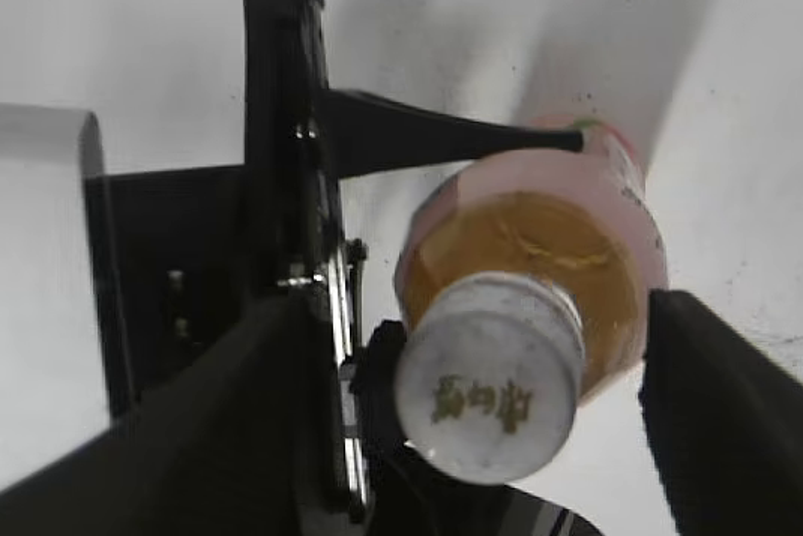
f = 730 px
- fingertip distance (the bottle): 4 cm
